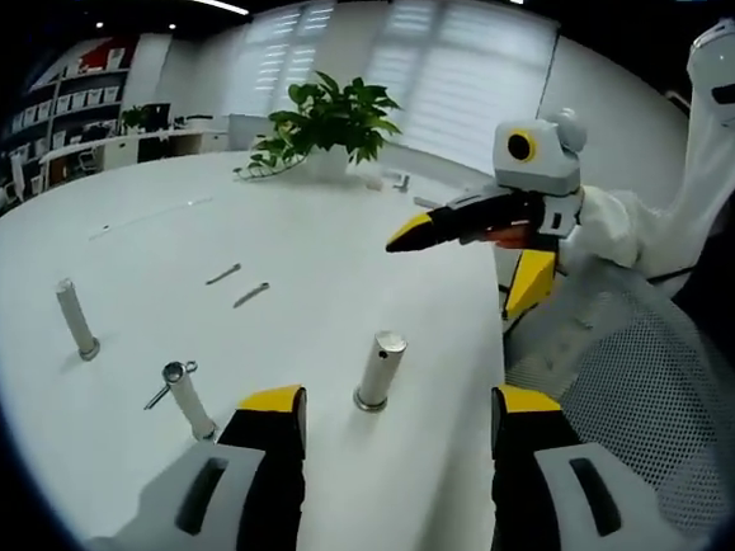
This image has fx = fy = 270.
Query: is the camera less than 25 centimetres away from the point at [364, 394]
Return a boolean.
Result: True
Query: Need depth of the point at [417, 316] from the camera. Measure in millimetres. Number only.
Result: 299
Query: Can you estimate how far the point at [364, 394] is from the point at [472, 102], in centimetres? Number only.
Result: 241
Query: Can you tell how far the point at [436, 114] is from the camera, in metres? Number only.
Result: 1.97
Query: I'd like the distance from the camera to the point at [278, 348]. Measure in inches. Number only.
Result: 8
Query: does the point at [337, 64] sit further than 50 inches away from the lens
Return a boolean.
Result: True
